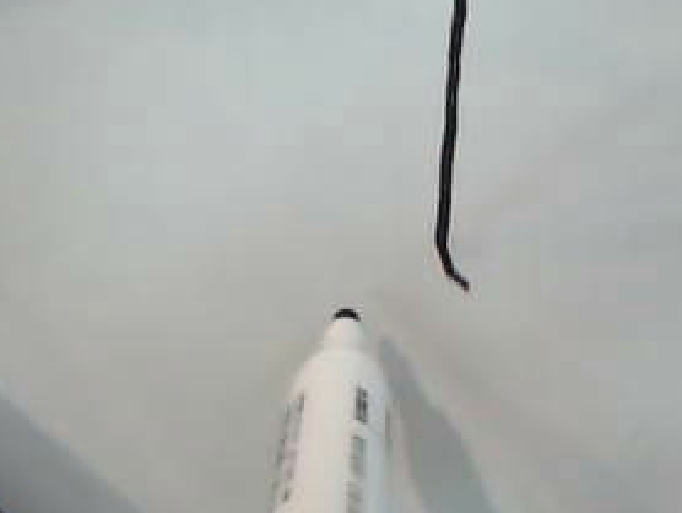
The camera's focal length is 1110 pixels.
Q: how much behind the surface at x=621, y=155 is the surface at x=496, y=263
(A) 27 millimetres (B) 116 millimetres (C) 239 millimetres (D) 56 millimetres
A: (A) 27 millimetres
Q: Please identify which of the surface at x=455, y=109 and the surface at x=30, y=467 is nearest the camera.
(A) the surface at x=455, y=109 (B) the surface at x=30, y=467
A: (A) the surface at x=455, y=109
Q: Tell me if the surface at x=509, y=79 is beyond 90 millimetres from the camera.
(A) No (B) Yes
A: (B) Yes
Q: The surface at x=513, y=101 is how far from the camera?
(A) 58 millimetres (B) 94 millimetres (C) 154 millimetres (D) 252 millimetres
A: (C) 154 millimetres
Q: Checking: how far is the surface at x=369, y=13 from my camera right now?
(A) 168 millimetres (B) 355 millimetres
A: (A) 168 millimetres
